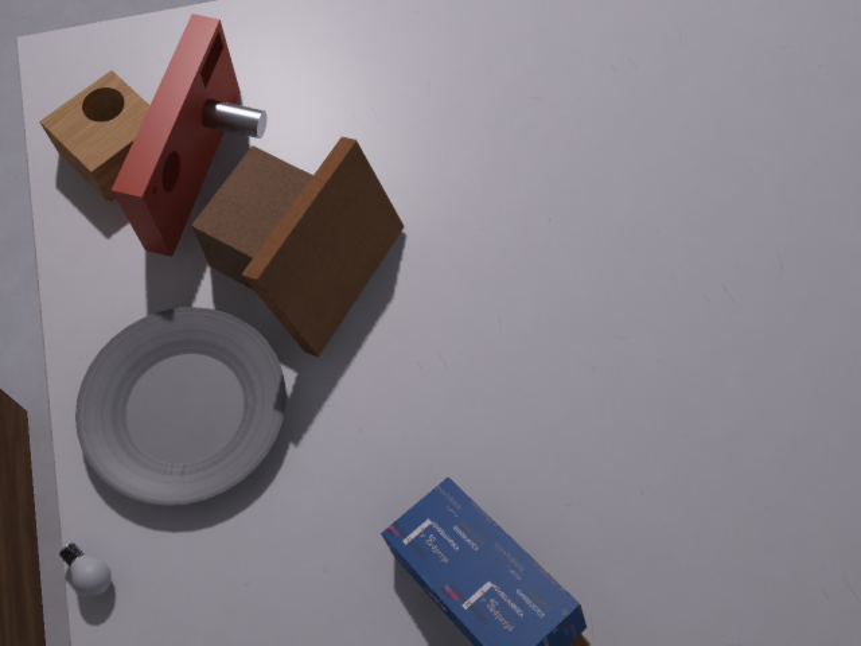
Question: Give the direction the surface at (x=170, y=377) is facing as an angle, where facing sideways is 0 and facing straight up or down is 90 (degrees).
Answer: 90°

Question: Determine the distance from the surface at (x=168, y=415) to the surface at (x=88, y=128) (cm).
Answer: 27 centimeters

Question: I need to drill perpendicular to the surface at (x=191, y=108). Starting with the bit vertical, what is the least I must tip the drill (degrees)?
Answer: 90°

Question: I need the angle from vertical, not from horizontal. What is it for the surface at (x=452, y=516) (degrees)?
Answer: 69°

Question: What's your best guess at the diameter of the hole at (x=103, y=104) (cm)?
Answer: 4 centimeters

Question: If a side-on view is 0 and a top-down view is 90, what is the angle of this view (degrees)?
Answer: 66°

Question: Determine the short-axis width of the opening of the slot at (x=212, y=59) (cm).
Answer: 2 centimeters

